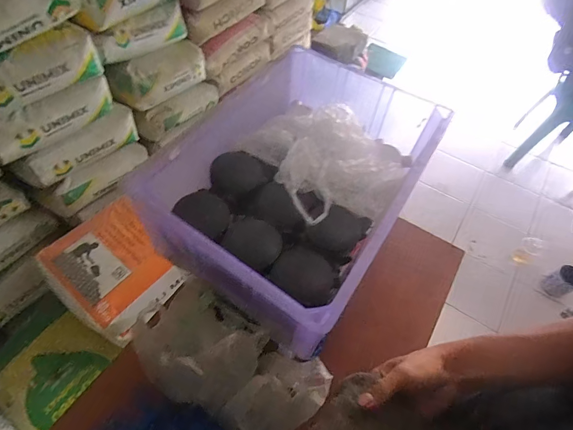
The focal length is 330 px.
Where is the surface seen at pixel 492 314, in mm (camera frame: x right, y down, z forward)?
(899, 436, 1459)

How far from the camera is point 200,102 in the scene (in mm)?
1306

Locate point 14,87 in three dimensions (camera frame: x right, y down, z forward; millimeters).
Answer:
(-619, -291, 761)

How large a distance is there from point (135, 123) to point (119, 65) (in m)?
0.197

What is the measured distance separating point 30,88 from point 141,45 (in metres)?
0.370

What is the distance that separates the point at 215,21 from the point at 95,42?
17.75 inches

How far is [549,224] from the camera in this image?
65.24 inches

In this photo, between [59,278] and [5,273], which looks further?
[5,273]

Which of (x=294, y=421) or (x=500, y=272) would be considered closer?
(x=294, y=421)

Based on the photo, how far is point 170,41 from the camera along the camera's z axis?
1.111 metres

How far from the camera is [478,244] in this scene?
158.6 centimetres

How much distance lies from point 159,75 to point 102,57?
187mm

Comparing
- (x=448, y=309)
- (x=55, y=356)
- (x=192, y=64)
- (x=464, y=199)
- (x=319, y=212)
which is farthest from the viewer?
(x=464, y=199)

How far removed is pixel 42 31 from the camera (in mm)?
767

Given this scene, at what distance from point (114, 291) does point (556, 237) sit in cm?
189.7

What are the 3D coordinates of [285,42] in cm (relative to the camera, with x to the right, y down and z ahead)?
(-0.4, -84.9, 164.8)

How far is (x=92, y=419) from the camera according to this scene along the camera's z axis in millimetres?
570

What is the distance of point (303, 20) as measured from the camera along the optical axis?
1.720 metres

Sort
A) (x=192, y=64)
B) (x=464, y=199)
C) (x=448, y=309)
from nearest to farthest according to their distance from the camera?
(x=192, y=64)
(x=448, y=309)
(x=464, y=199)

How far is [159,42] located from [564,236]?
6.362 feet

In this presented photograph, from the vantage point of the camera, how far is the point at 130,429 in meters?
0.565

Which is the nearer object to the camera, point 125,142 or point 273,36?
point 125,142

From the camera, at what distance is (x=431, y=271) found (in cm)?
76.9
